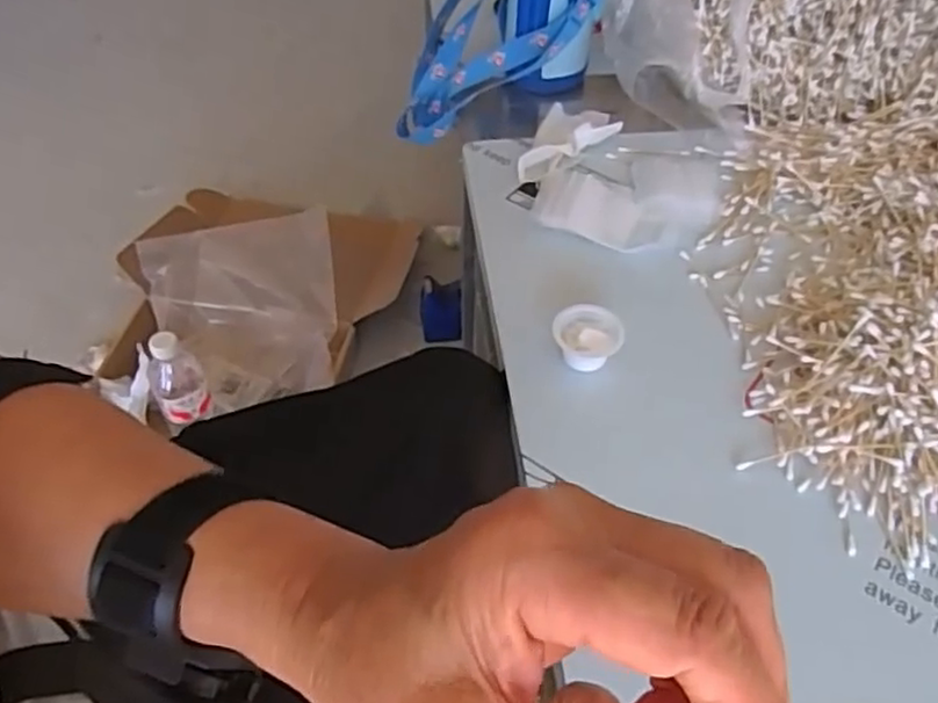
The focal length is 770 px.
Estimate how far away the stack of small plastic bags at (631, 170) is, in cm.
73.4
